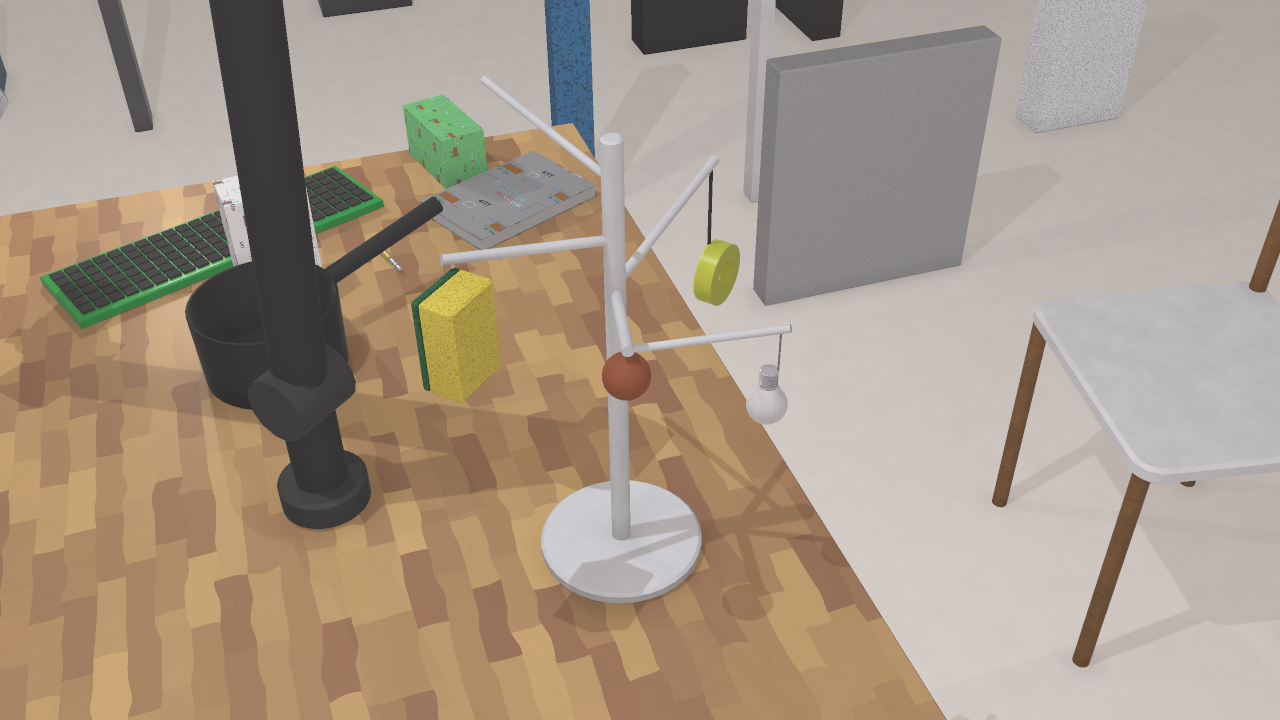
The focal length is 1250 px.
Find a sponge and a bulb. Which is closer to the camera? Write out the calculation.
Sponge: at (456, 334), depth ≈ 94.1 cm
Bulb: at (767, 397), depth ≈ 108.3 cm
Depths: 94.1 < 108.3
Answer: sponge
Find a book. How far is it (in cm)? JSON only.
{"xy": [510, 199], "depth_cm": 174.0}
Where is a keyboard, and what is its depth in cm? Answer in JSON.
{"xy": [185, 254], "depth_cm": 164.2}
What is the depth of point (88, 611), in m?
1.189
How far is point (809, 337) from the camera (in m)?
2.807
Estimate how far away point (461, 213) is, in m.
1.712
